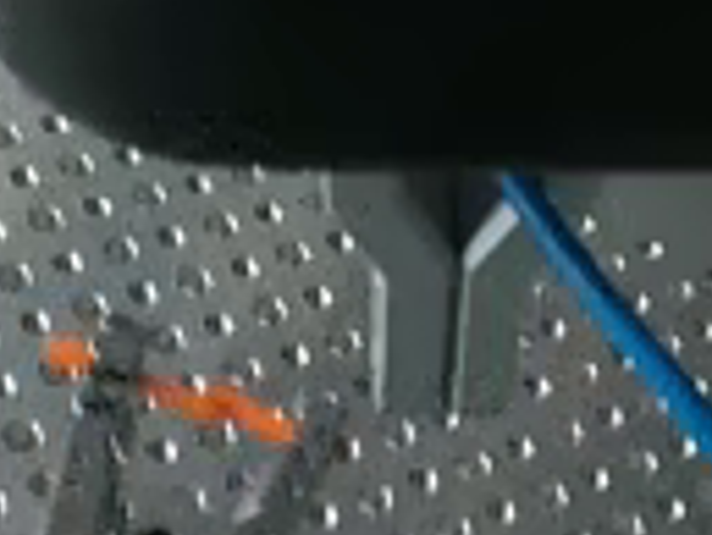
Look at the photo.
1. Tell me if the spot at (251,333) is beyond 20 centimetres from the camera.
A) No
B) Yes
B)
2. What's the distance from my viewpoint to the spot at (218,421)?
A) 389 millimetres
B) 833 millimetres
A)
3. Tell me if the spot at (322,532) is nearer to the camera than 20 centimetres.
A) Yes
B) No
B)
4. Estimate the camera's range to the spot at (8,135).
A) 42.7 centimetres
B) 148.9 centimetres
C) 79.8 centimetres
A)
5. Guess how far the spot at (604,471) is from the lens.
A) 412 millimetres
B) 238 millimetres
A)
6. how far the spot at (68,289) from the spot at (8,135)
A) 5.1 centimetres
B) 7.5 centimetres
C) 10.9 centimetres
A)
